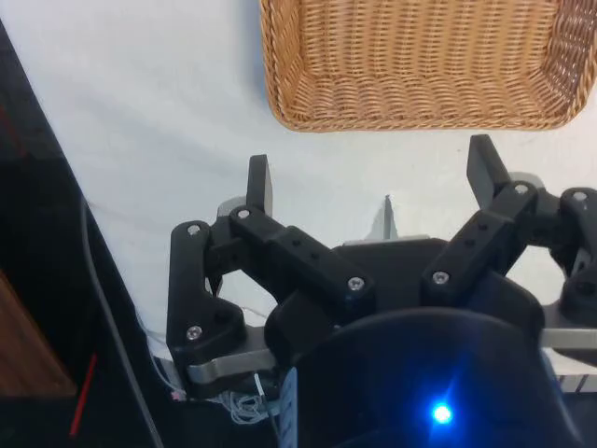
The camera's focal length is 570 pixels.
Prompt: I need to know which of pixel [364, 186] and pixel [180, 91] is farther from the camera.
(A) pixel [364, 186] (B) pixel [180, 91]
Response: A

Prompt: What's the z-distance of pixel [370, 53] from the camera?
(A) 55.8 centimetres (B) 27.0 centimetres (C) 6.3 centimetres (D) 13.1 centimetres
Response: A

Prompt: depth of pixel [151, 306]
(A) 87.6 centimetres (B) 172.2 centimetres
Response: A

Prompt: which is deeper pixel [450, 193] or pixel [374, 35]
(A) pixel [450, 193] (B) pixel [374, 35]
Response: A

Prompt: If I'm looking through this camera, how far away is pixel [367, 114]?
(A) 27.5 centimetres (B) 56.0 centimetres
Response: B

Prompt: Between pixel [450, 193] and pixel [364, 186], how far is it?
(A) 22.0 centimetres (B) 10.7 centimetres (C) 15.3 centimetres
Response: B

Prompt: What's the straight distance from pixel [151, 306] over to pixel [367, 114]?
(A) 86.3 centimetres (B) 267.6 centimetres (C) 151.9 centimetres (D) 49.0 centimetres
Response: D

